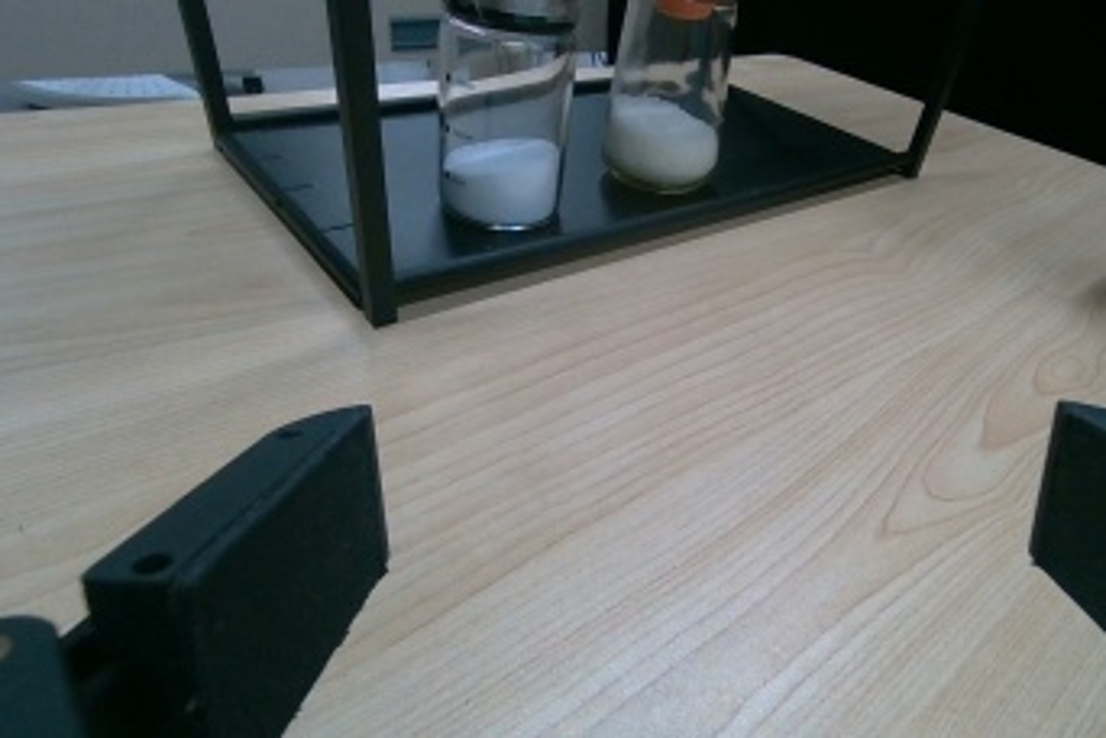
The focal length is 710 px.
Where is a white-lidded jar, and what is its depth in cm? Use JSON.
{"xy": [671, 98], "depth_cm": 39.1}
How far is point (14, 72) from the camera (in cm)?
126.0
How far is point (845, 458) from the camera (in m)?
0.270
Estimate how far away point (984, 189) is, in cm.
55.0
